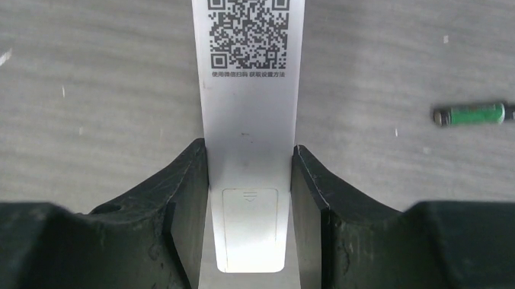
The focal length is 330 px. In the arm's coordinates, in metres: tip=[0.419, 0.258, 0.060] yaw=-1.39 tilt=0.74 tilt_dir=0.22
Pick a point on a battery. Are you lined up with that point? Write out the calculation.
Battery: pixel (492, 112)
Going straight down, the gripper lands at: (251, 151)
Gap right in the picture ~ 0.133 m
Gap up in the picture ~ 0.013 m
Picture right, in the arm's axes = (cos(yaw), sin(yaw)) = (cos(-1.39), sin(-1.39)) = (0.180, -0.984)
Picture up, in the arm's axes = (-sin(yaw), cos(yaw)) = (0.984, 0.180)
Move = gap right * picture right + gap up * picture up = 0.133 * (0.180, -0.984) + 0.013 * (0.984, 0.180) = (0.037, -0.129) m
Goal = tip + move = (0.419, 0.258) + (0.037, -0.129) = (0.456, 0.129) m
Distance to move = sqrt(0.037**2 + (-0.129)**2) = 0.134 m
Lined up (within 0.02 m)? 0.134 >= 0.02, so no
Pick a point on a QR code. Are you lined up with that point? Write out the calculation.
QR code: pixel (247, 14)
Going straight down, the gripper lands at: (251, 151)
Gap right in the picture ~ 0.002 m
Gap up in the picture ~ 0.055 m
Picture right, in the arm's axes = (cos(yaw), sin(yaw)) = (cos(-1.39), sin(-1.39)) = (0.180, -0.984)
Picture up, in the arm's axes = (-sin(yaw), cos(yaw)) = (0.984, 0.180)
Move = gap right * picture right + gap up * picture up = 0.002 * (0.180, -0.984) + 0.055 * (0.984, 0.180) = (0.054, 0.008) m
Goal = tip + move = (0.419, 0.258) + (0.054, 0.008) = (0.473, 0.266) m
Distance to move = sqrt(0.054**2 + 0.008**2) = 0.055 m
Lined up (within 0.02 m)? 0.055 >= 0.02, so no
